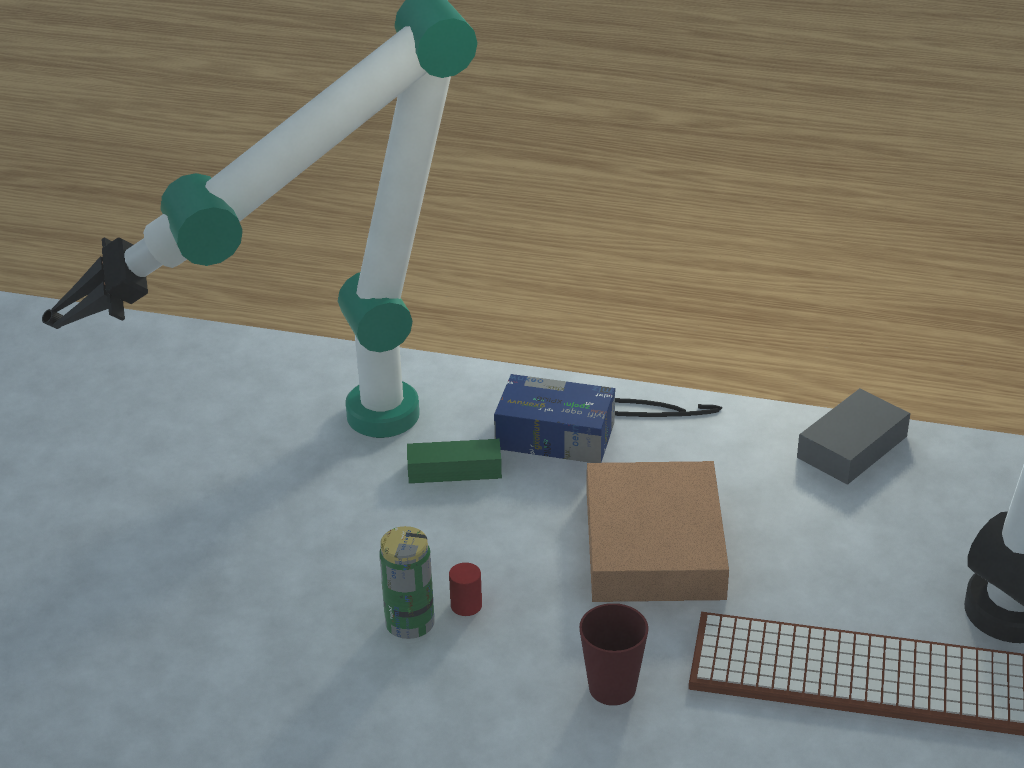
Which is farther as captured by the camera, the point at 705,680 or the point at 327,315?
the point at 327,315

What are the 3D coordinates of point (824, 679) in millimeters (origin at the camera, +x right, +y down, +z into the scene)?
(388, 367, 2209)

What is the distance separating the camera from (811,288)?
4025 mm

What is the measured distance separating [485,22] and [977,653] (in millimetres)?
3281

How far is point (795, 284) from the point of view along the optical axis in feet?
13.250

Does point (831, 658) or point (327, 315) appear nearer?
point (831, 658)

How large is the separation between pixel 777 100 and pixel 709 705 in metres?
2.821

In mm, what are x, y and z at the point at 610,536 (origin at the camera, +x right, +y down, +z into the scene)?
(131, 203, 2369)

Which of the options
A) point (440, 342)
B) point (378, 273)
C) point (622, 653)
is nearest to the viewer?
point (622, 653)

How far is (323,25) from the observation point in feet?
16.888

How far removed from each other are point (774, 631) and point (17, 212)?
106.02 inches

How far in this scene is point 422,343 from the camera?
3884 millimetres

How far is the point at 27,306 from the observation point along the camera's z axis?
2928 millimetres

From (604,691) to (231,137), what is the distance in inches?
109.45

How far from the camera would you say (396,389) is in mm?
2619

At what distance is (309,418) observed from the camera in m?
2.675

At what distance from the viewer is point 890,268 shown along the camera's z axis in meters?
4.083

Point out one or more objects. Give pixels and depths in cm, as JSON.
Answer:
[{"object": "cup", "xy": [613, 651], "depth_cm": 213.1}, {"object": "box", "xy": [853, 436], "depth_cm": 254.5}]
